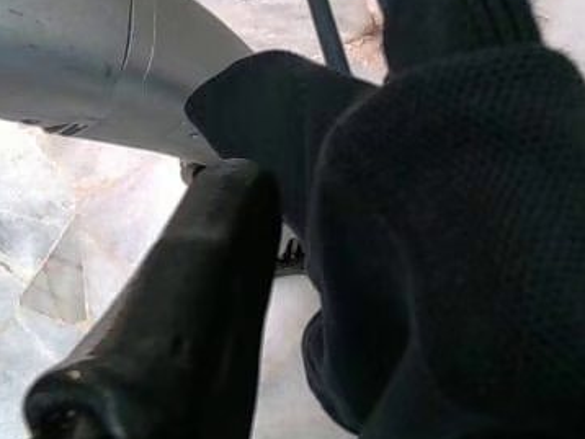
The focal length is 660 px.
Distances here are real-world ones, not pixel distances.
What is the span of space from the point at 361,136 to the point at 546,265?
22 millimetres

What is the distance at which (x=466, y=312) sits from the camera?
0.059 m

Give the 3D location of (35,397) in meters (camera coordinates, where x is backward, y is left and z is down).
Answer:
(-0.064, 0.023, 0.016)

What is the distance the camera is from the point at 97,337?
6.6cm

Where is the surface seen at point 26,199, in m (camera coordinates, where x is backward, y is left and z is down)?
(-0.951, 0.364, -0.030)

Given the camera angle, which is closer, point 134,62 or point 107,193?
point 134,62

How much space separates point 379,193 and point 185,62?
0.901 feet

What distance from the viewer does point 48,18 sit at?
27.5 cm

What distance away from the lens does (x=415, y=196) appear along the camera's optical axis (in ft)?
0.204

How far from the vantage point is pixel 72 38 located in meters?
0.283

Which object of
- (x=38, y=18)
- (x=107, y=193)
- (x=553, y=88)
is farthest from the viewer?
(x=107, y=193)

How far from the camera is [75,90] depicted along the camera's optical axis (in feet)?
0.985

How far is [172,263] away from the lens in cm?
7.2

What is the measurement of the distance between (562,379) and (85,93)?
28.3 cm

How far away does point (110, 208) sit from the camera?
92.0 cm

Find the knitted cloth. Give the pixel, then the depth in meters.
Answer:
[492, 178], 0.057 meters

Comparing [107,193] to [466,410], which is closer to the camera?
[466,410]

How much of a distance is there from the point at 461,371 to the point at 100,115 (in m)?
0.288
